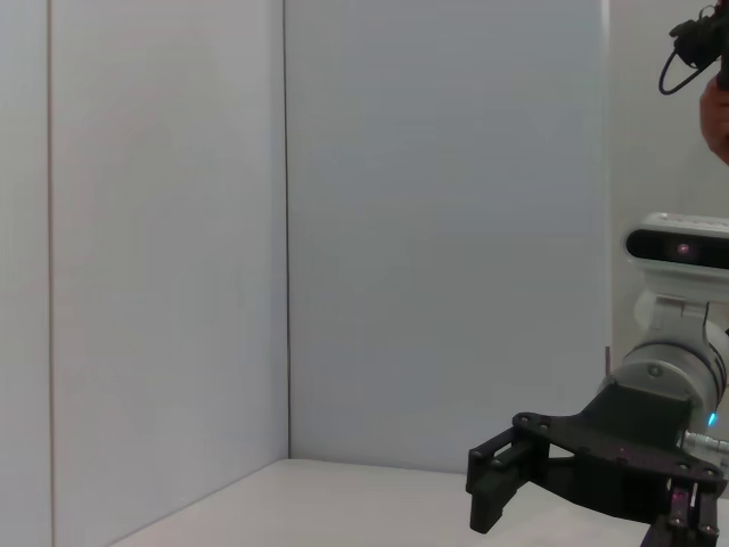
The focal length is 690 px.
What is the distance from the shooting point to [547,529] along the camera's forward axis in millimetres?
622

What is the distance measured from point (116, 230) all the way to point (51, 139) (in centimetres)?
9.2

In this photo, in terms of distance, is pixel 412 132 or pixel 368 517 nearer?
pixel 368 517

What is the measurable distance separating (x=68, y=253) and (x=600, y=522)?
51.9 cm

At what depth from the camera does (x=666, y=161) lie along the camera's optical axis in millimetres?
1395

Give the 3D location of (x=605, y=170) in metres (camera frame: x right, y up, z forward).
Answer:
(0.263, 0.113, 0.740)

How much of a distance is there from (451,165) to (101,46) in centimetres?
38.7

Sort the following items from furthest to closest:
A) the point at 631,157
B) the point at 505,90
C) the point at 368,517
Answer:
the point at 631,157 → the point at 505,90 → the point at 368,517

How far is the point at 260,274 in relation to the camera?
2.614ft

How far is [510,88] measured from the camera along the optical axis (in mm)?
768

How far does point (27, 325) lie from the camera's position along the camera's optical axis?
1.657 ft

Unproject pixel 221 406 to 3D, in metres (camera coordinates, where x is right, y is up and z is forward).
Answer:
(-0.141, -0.135, 0.726)

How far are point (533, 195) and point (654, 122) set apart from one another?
78.9cm

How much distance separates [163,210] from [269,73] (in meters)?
0.271

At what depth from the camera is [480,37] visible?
0.779 metres

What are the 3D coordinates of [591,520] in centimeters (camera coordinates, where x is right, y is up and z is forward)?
(21.7, -22.5, 64.6)

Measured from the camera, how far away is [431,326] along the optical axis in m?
0.799

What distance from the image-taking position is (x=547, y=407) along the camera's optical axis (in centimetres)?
75.7

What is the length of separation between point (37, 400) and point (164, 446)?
0.516 feet

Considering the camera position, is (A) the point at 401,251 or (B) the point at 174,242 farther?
(A) the point at 401,251

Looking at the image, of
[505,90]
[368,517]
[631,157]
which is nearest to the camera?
[368,517]

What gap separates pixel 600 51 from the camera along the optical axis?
0.739m
